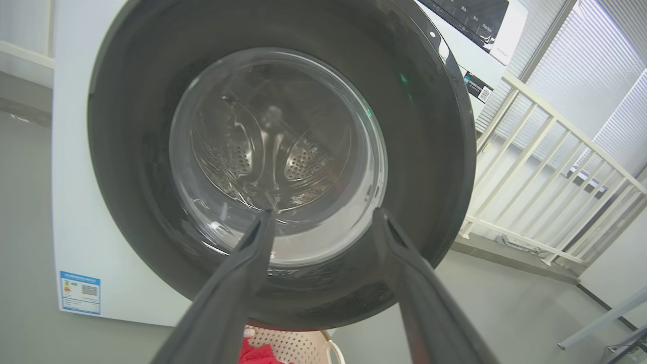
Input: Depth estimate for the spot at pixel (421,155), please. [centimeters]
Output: 30.6 cm
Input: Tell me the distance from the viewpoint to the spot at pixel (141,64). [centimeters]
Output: 27.9 cm
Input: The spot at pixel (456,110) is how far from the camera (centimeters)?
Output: 26.2 cm
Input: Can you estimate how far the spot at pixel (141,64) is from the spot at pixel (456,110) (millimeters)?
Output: 358 mm
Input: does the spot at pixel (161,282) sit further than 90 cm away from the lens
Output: no
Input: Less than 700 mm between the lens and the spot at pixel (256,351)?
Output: yes
